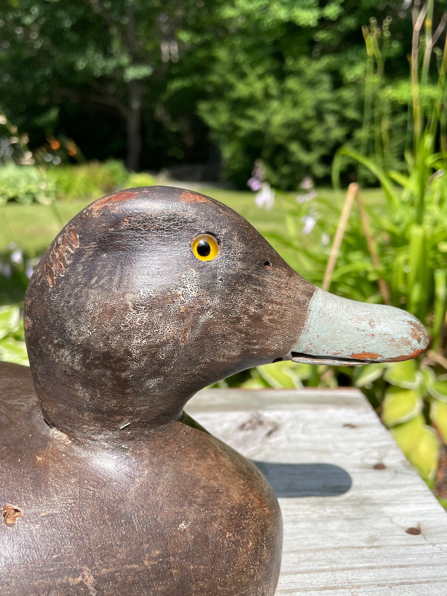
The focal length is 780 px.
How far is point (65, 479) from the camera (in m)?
0.248
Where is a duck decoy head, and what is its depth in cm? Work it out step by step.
Pixel: (179, 311)
Edge pixels: (24, 315), (418, 320)
Apparent size = √((418 - 24)² + (320 - 315)²) = 394 px
True size ≈ 12.5 cm
Depth = focal length · true size / apparent size = 780 · 12.5 / 394 = 24.7 cm
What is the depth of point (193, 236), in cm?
24.5
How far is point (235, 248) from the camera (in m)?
0.250
